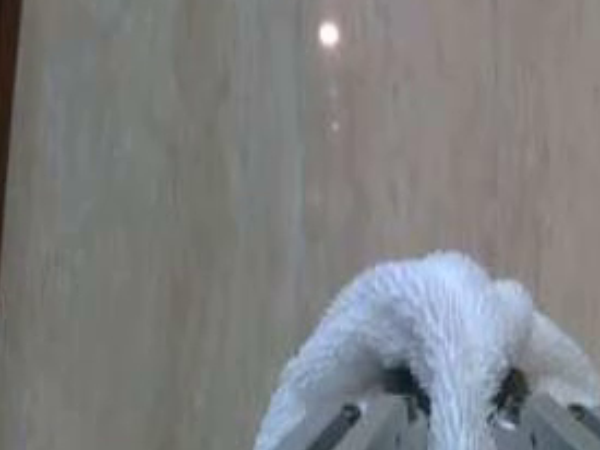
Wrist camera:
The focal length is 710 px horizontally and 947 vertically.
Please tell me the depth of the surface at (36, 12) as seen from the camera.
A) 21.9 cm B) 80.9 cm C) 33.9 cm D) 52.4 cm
C) 33.9 cm
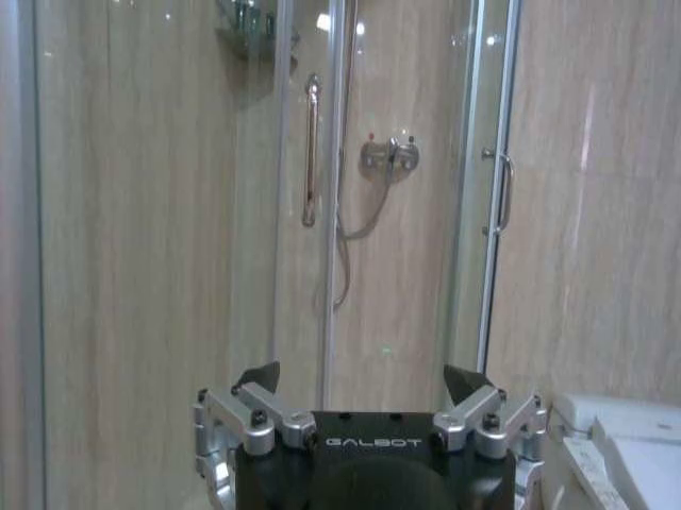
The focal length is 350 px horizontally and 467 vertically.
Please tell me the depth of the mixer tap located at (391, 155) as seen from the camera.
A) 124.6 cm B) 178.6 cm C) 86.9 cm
A) 124.6 cm
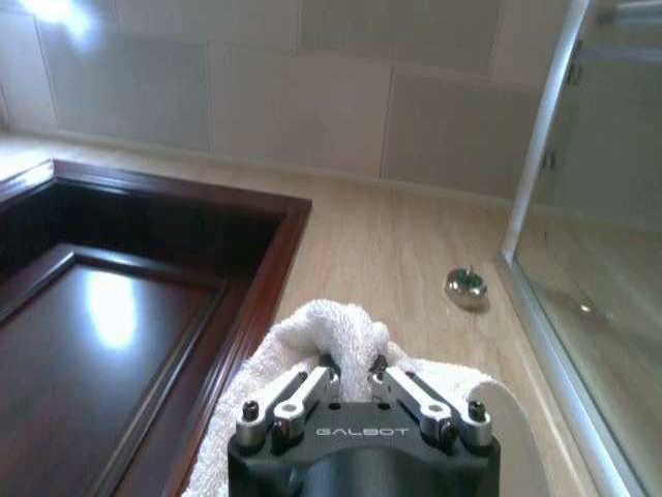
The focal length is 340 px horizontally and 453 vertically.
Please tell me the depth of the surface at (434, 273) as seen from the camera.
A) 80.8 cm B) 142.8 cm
A) 80.8 cm
